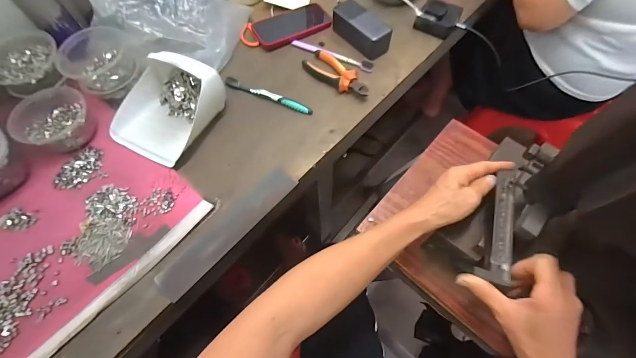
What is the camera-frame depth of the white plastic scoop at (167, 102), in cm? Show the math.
Opposite edges: (198, 60), (144, 157)
Actual span across the line of sight ≈ 18.9 cm
Apparent span = √((198 - 144)² + (157 - 60)²) = 111 px
Focal length ≈ 300 px
Distance from the camera = focal length × actual span / apparent span = 300 × 18.9 / 111 = 51.1 cm
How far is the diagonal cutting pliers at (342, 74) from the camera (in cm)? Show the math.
Opposite edges: (306, 59), (364, 96)
Actual span across the line of sight ≈ 13.4 cm
Apparent span = √((364 - 306)² + (96 - 59)²) = 69 px
Distance from the camera = focal length × actual span / apparent span = 300 × 13.4 / 69 = 58.3 cm
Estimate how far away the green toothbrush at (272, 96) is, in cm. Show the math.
Opposite edges: (225, 80), (312, 112)
Actual span across the line of sight ≈ 17.5 cm
Apparent span = √((312 - 225)² + (112 - 80)²) = 93 px
Distance from the camera = focal length × actual span / apparent span = 300 × 17.5 / 93 = 56.5 cm
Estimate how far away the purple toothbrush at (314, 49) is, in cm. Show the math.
Opposite edges: (292, 41), (372, 67)
Actual span across the line of sight ≈ 17.3 cm
Apparent span = √((372 - 292)² + (67 - 41)²) = 84 px
Distance from the camera = focal length × actual span / apparent span = 300 × 17.3 / 84 = 61.8 cm
